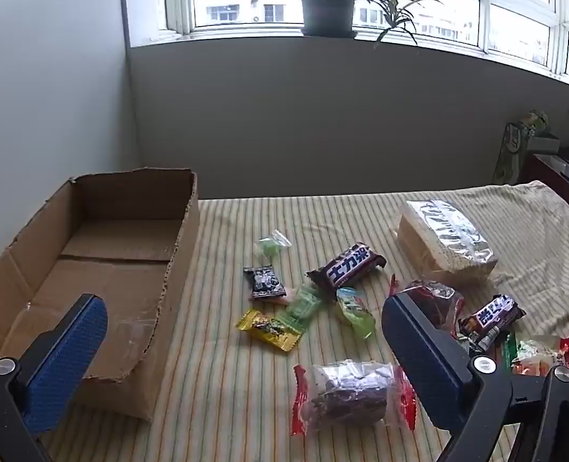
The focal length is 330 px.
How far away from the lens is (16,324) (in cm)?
21.8

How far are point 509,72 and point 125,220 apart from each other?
1083mm

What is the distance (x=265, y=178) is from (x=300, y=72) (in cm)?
29.5

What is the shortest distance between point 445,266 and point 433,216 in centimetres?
6.8

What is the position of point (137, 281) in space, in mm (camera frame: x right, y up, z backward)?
(-138, -51, -287)

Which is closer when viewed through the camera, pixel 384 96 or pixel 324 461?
pixel 324 461

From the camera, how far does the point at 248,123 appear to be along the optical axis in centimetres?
77.4

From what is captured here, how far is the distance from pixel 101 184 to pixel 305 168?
1.957ft

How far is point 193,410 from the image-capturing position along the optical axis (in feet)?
0.64

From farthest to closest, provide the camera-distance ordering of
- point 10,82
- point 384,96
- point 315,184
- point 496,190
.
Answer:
point 315,184 > point 384,96 > point 496,190 > point 10,82

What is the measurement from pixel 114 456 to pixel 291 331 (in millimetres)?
165

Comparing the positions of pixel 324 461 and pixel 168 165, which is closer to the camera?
pixel 324 461

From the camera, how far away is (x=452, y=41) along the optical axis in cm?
138.0

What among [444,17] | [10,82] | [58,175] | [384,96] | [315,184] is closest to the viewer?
[10,82]

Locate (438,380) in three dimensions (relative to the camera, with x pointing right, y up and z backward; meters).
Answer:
(0.041, -0.039, -0.072)

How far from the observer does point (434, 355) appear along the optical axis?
76 millimetres

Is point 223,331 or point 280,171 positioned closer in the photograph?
point 223,331

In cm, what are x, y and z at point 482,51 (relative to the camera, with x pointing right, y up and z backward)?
(114.1, 94.5, -137.4)

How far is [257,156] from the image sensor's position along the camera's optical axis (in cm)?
82.6

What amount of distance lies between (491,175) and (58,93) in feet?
3.94

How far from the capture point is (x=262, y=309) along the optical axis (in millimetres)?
278

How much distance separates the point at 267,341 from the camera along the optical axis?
244mm

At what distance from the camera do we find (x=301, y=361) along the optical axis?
0.773 ft
